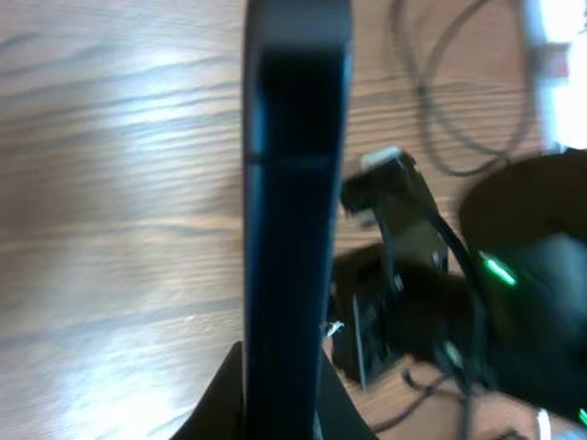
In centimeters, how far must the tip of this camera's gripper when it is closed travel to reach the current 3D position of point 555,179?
12.5

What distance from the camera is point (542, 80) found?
18.94 inches

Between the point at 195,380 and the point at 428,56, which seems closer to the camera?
the point at 195,380

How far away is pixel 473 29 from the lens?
418 mm

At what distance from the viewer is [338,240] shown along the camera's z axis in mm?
378

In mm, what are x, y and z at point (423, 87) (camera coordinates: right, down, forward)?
(126, -129, 397)

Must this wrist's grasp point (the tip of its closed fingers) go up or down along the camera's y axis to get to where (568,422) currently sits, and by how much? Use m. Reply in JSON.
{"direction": "down", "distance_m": 0.051}

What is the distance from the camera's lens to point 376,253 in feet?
0.833

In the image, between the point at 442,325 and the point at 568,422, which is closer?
the point at 568,422

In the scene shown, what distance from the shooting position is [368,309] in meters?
0.227

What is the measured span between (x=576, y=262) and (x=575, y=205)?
0.018m

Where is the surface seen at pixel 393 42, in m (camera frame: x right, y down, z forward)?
(0.090, -0.162, 0.368)

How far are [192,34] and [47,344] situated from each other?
24.0cm

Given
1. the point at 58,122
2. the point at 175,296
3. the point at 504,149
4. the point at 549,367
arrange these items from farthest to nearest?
the point at 504,149 → the point at 175,296 → the point at 58,122 → the point at 549,367

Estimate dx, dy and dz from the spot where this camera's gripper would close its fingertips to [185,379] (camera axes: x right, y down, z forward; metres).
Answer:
(-0.081, 0.099, 0.228)

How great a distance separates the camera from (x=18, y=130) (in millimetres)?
232

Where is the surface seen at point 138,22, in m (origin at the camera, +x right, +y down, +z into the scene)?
(-0.103, -0.132, 0.256)

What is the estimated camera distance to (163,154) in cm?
28.1

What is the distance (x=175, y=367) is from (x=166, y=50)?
0.243m

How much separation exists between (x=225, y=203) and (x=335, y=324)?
133 mm

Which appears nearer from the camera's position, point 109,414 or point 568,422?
point 568,422

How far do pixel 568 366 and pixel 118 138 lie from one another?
0.274 m

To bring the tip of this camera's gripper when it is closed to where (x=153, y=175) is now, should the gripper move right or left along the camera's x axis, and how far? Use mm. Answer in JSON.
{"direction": "left", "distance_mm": 92}

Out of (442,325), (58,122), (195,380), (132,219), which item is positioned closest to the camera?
(442,325)

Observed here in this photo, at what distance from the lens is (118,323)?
0.938ft

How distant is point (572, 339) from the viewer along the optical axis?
154 mm
